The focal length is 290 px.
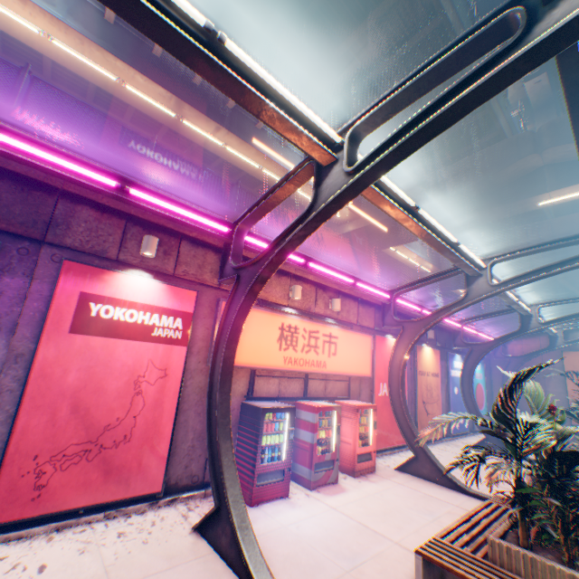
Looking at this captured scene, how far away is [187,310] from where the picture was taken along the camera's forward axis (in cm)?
684

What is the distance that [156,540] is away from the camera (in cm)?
488

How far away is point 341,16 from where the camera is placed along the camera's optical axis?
34.9ft

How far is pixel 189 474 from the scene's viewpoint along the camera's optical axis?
6551 millimetres

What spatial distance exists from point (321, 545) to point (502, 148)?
18.5m

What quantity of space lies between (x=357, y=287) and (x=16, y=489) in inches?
365

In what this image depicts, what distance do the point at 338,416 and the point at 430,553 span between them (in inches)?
170

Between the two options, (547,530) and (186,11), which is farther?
(547,530)

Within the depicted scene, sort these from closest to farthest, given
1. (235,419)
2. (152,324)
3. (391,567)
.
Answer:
(391,567) < (152,324) < (235,419)

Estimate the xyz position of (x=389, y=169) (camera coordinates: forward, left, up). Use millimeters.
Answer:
(4145, -1431, 1716)

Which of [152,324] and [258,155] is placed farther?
[258,155]

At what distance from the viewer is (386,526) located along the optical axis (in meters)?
6.02

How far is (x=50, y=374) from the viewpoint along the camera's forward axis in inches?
200

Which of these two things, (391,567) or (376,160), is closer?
(376,160)

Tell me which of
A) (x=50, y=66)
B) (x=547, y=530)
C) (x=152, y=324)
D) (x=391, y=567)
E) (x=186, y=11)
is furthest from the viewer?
(x=50, y=66)

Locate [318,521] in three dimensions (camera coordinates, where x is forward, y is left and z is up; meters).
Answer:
(5.97, -0.61, -4.79)

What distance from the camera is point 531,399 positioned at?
19.0ft

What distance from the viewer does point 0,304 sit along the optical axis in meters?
4.88

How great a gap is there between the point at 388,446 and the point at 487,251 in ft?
64.0

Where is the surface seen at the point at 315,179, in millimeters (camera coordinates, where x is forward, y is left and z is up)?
(4984, -444, 1893)

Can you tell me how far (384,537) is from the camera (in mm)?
5609

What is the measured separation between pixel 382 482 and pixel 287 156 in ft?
52.4

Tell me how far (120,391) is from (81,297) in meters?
1.98
